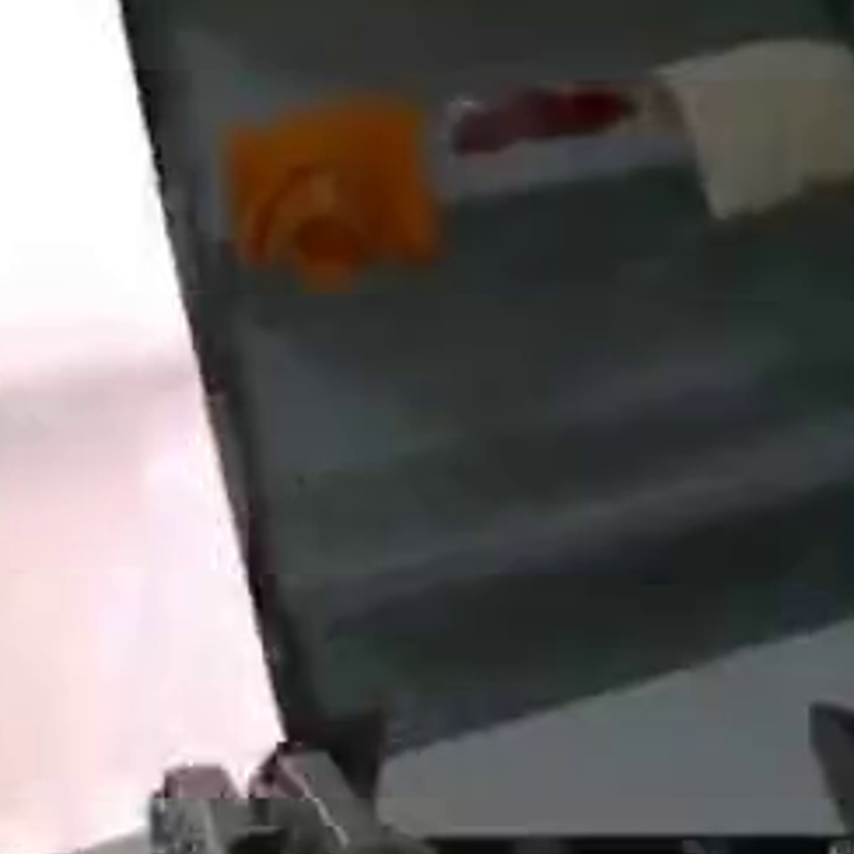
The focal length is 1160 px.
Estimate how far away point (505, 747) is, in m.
0.572
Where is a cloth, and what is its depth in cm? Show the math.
Location: (764, 96)
Opposite edges: (749, 46), (798, 192)
Size in pixels = √((798 − 749)² + (192 − 46)²) = 154 px
Actual size ≈ 15.4 cm
Distance from the camera = focal length × actual size / size in pixels = 1160 × 15.4 / 154 = 116.0 cm
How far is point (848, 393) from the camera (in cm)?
146.8
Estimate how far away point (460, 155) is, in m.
1.098
